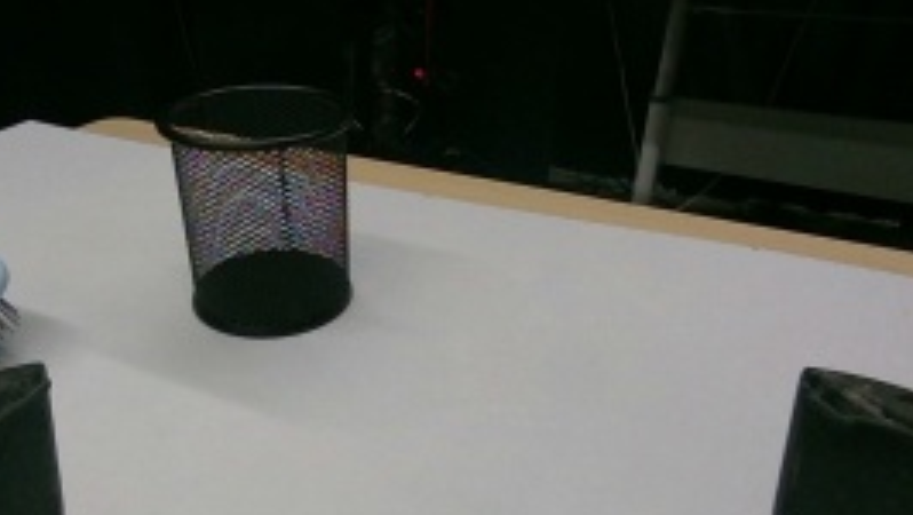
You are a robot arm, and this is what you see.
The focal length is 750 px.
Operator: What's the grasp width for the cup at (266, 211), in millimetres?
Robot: About 73 millimetres.
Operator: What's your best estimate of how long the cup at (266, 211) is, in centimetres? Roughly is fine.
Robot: About 12 centimetres.
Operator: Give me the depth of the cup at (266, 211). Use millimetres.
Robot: About 325 millimetres.
